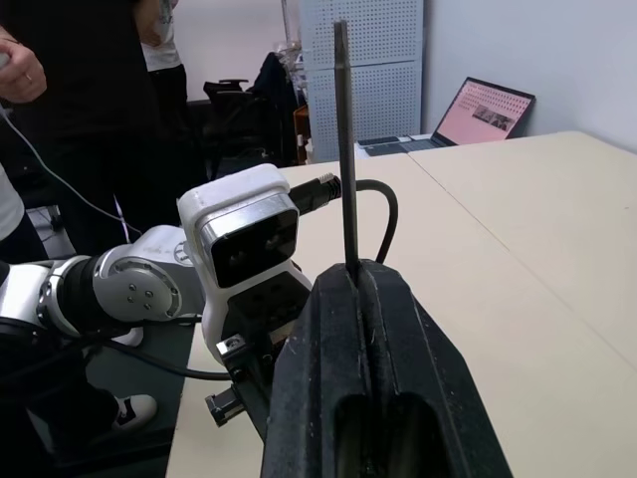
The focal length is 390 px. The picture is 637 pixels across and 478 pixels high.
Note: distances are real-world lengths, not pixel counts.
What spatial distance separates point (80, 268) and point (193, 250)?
17.4 cm

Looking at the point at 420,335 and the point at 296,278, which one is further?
the point at 296,278

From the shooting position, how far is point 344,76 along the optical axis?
8.4 cm

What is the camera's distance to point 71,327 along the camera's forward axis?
28.8 cm

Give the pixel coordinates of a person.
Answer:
(61,71)

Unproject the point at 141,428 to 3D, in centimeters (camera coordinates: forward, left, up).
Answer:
(102.2, 44.5, -49.2)

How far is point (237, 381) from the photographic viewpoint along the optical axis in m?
0.176

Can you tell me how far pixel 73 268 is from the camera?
0.958 ft

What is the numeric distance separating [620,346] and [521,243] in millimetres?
182

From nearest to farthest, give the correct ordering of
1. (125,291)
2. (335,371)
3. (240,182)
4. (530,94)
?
(335,371) → (240,182) → (125,291) → (530,94)

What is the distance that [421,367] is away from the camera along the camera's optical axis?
6.2 centimetres

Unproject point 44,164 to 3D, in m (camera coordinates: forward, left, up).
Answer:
(0.974, 0.673, 0.198)

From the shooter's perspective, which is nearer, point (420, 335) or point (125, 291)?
point (420, 335)

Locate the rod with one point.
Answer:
(342,149)

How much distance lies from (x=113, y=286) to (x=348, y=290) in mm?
233

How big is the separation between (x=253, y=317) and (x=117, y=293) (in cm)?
13.0

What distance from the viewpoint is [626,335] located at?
1.215ft

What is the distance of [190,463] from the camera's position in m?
0.291

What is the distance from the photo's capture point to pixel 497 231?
541 millimetres
